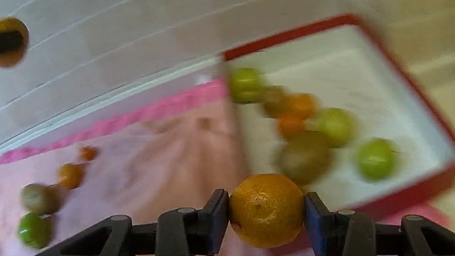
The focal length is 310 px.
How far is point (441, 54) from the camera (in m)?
0.456
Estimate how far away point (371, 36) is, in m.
0.424
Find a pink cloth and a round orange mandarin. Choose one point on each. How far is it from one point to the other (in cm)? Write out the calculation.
Pink cloth: pixel (133, 162), depth: about 43.0 cm
Round orange mandarin: pixel (267, 209), depth: about 11.8 cm
Gap in the image plane: about 19.7 cm
Depth gap = 43.0 - 11.8 = 31.2 cm
Straight-line distance = sqrt(gap in the image plane^2 + depth gap^2) = sqrt(19.7^2 + 31.2^2) = 36.9 cm
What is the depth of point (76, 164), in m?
0.432
